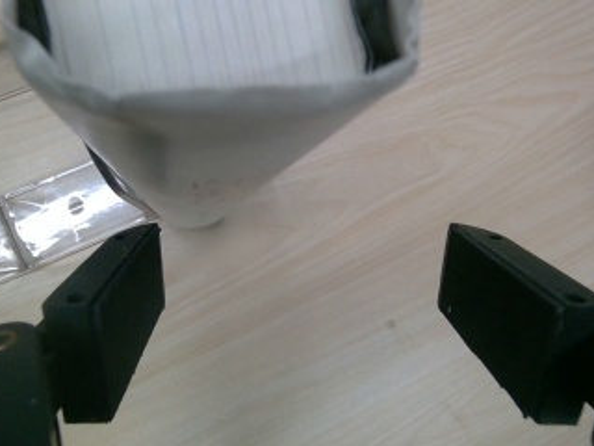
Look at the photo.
If I'm looking through this camera, how far away is the point at column 390, row 149 (m)? Leave out the unit.
Answer: 0.281
In terms of depth, which comes first from the camera: the point at column 153, row 380 or the point at column 494, row 52?
Answer: point at column 153, row 380
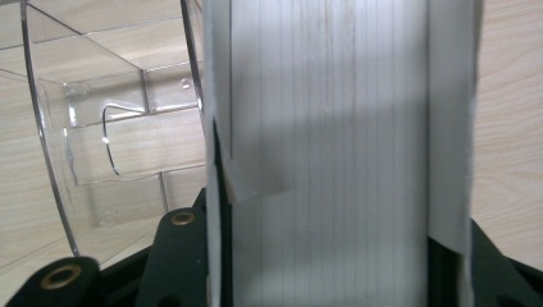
If I'm looking through this camera, how far away is the point at column 39, row 210 (m)? Leave out the unit.
Answer: 0.267
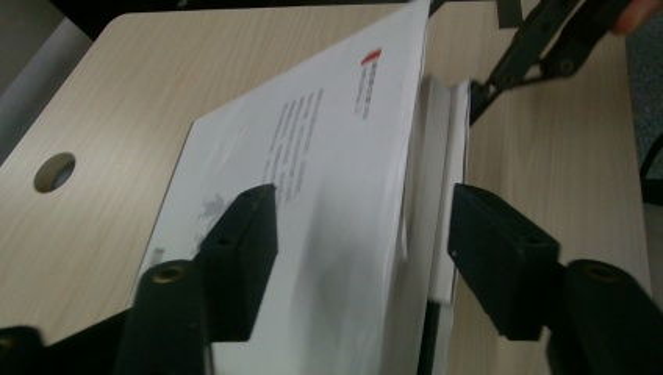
If I'm looking through this camera, how far away is the point at column 0, row 138 (m)? Leave out the unit.
Answer: 0.671
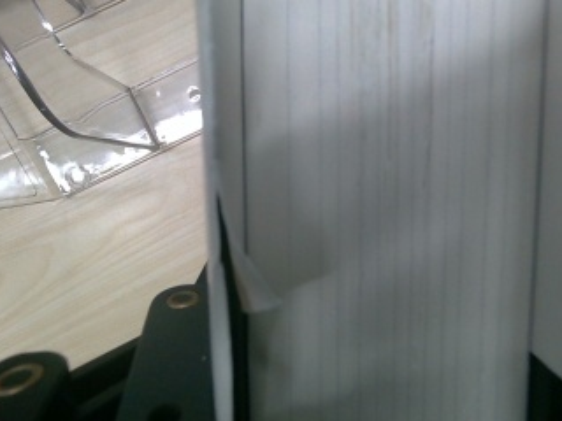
If I'm looking through this camera, how far away is the white book @ column 406, row 192 (m)? Leave out the unit.
Answer: 0.060
